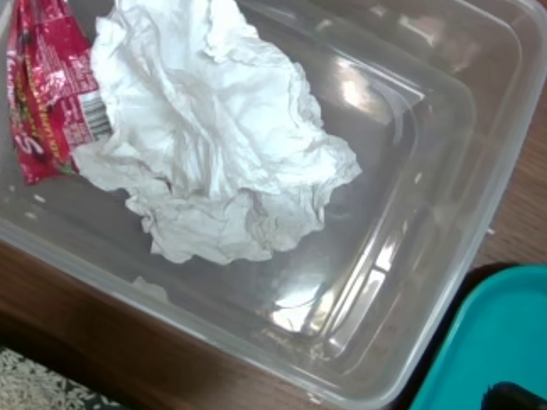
> Wedging a spacer between the white tissue at (223, 157) and the red wrapper at (54, 100), should it be placed just left or right of the red wrapper at (54, 100) in the image?
a: right
b: left
a
> After a horizontal flip of the image, would the white tissue at (223, 157) sit on the left side of the red wrapper at (54, 100)?
a: yes
b: no
a
